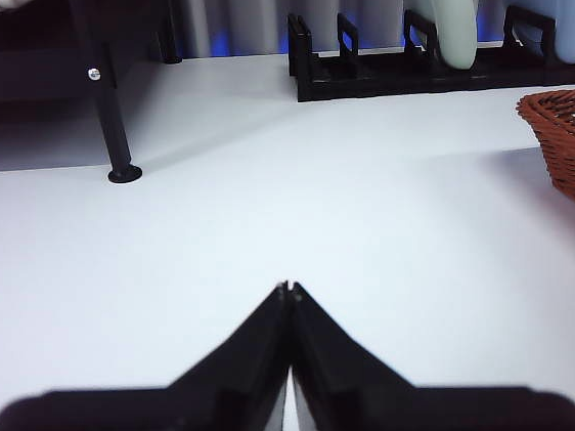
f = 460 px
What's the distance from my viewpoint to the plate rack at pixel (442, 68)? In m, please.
0.559 m
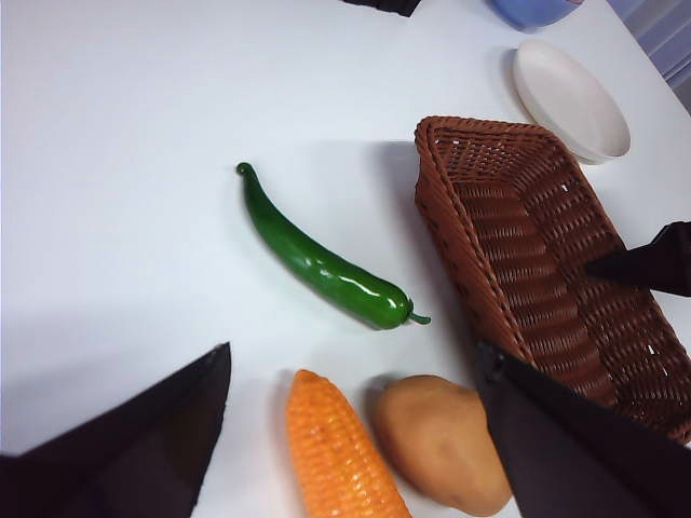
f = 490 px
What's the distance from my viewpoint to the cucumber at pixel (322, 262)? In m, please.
0.324 m
